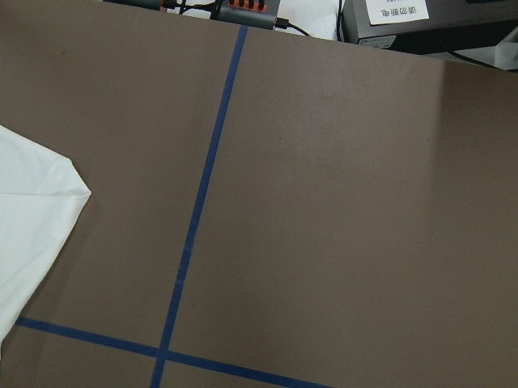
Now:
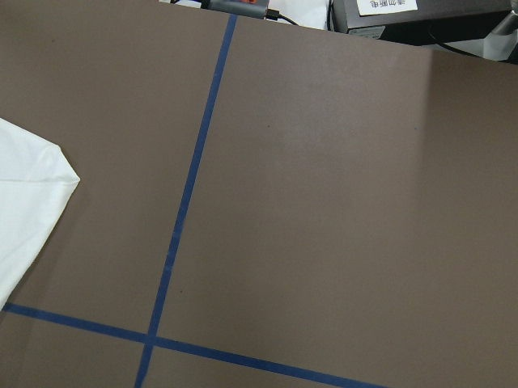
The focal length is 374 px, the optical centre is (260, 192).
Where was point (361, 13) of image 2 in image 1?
[372, 22]
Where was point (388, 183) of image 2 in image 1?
[401, 196]
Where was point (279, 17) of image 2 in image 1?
[289, 26]
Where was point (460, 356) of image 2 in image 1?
[474, 372]
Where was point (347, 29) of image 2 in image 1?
[358, 39]
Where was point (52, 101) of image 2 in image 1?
[63, 114]
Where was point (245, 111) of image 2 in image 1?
[256, 124]
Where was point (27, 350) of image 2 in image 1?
[39, 364]
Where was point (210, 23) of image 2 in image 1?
[220, 34]
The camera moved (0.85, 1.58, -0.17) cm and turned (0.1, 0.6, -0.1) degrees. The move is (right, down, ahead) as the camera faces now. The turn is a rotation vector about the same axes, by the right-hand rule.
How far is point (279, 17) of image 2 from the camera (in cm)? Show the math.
In image 1: (289, 26)
Lens distortion: small
Corrected for the turn = (289, 26) rotated by (-0.1, -0.6, 0.1) degrees = (285, 27)
Shift in y = 27 - 17 = 10 px
Pixels from centre = 27 - 192 = -165 px
Depth = (focal length * move down - pixels from centre * move ahead) / shift = (374 * 1.58 - (-165) * (-0.17)) / 10 = (590.92 - 28.05) / 10 = 562.87 / 10 = 56.3 cm
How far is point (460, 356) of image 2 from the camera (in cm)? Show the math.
In image 1: (474, 372)
Lens distortion: small
Corrected for the turn = (474, 372) rotated by (-0.1, -0.6, 0.1) degrees = (469, 372)
Shift in y = 372 - 356 = 16 px
Pixels from centre = 372 - 192 = 180 px
Depth = (focal length * move down - pixels from centre * move ahead) / shift = (374 * 1.58 - 180 * (-0.17)) / 16 = (590.92 - (-30.6)) / 16 = 621.52 / 16 = 38.8 cm
